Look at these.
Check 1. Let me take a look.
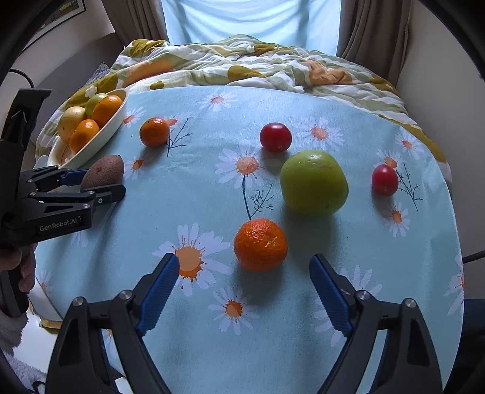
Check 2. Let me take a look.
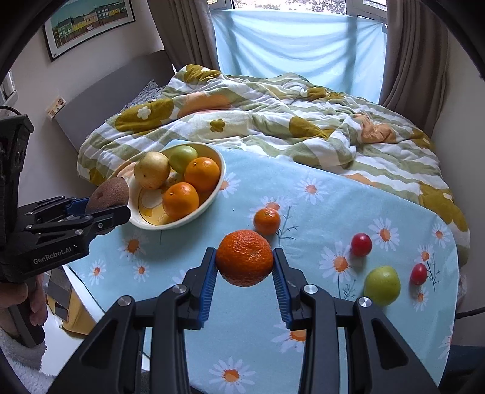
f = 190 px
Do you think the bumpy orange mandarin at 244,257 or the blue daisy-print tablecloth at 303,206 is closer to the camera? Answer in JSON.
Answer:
{"answer": "bumpy orange mandarin"}
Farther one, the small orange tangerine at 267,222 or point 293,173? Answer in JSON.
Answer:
{"answer": "point 293,173"}
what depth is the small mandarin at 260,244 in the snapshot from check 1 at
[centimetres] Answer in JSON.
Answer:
{"answer_cm": 11.2}
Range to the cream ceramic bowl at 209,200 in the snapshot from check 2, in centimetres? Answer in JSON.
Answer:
{"answer_cm": 26.3}
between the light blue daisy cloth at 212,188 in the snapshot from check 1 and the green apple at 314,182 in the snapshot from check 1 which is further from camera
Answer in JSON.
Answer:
{"answer": "light blue daisy cloth"}
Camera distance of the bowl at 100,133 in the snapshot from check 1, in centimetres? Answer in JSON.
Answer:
{"answer_cm": 18.2}
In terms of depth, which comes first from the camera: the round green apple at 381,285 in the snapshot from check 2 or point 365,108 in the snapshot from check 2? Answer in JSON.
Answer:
{"answer": "round green apple at 381,285 in the snapshot from check 2"}
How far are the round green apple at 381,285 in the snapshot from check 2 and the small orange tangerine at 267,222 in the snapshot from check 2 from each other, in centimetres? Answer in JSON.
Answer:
{"answer_cm": 16.9}
